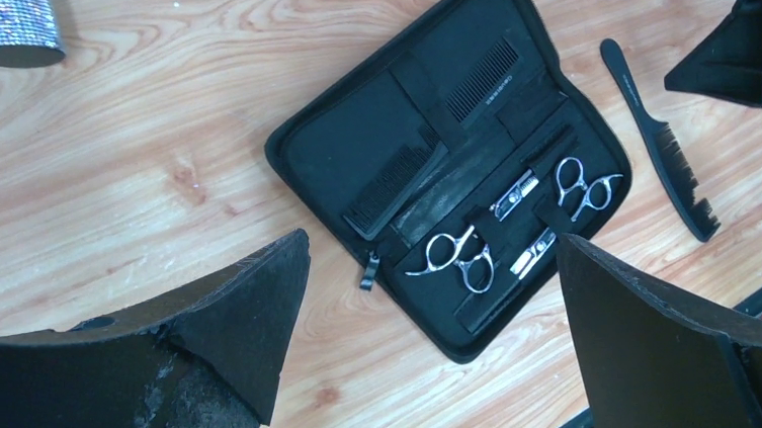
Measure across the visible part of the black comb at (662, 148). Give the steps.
Real span ≈ 20.6 cm
Edges: (605, 39), (709, 238)
Span in pixels = √((709 - 605)² + (238 - 39)²) = 225 px
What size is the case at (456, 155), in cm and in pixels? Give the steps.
Real span ≈ 20.8 cm
Edges: (376, 52), (551, 275)
Span in pixels = √((551 - 376)² + (275 - 52)²) = 283 px
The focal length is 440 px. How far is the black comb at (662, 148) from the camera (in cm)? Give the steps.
Depth = focal length × real span / span in pixels = 440 × 20.6 / 225 = 40.3 cm
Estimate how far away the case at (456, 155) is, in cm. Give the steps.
Depth = focal length × real span / span in pixels = 440 × 20.8 / 283 = 32.3 cm
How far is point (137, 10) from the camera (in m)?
0.277
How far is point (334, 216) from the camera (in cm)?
29.2
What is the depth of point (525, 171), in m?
0.339
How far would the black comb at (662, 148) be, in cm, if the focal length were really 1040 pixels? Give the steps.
Depth = focal length × real span / span in pixels = 1040 × 20.6 / 225 = 95.2 cm
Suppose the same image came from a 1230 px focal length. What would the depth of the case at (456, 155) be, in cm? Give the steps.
Depth = focal length × real span / span in pixels = 1230 × 20.8 / 283 = 90.4 cm
